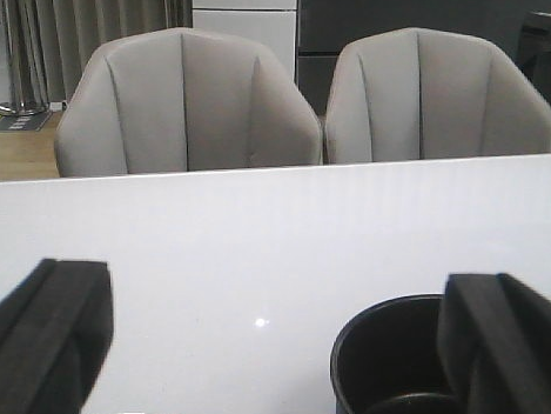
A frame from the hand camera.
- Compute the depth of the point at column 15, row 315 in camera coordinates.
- It's about 8.5 centimeters away.
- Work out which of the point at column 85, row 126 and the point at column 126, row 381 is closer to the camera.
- Pretty sure it's the point at column 126, row 381.
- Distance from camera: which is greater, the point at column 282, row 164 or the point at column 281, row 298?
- The point at column 282, row 164 is more distant.
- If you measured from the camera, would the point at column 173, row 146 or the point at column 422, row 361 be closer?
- The point at column 422, row 361 is nearer the lens.
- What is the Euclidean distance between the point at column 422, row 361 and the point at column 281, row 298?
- Roughly 17.4 centimeters in a straight line.
